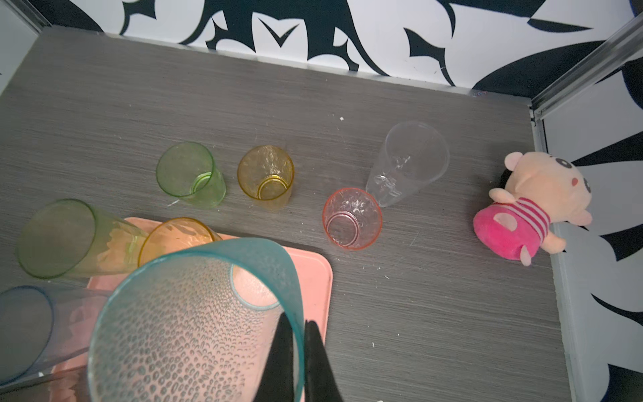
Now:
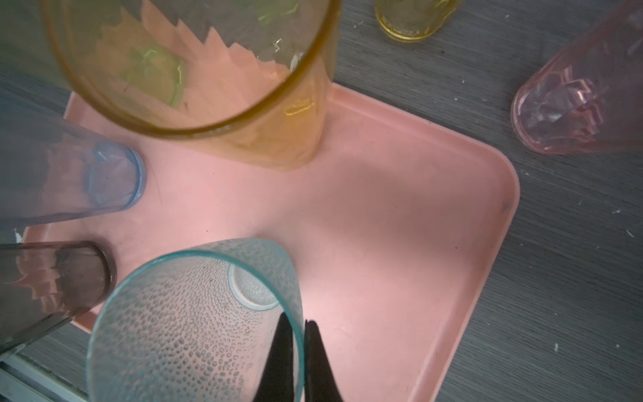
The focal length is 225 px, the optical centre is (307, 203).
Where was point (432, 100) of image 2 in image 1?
[290, 234]
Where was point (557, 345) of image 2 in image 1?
[373, 343]
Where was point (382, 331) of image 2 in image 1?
hidden
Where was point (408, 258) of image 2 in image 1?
hidden
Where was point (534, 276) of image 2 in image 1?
[354, 309]
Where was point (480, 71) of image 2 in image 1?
[308, 217]
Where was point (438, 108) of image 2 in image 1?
[294, 237]
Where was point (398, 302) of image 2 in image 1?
hidden
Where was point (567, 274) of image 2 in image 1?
[367, 304]
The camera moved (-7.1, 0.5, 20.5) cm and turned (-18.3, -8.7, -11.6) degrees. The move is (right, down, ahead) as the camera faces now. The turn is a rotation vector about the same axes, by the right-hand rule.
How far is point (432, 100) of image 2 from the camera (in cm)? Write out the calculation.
Match in image 1: (290, 234)
Lens distortion: small, but non-square pixels can throw off triangulation
Estimated depth ≈ 18.6 cm
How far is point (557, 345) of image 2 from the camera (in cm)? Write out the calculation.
Match in image 1: (373, 343)
Lens distortion: small, but non-square pixels can throw off triangulation
Estimated depth ≈ 17.6 cm
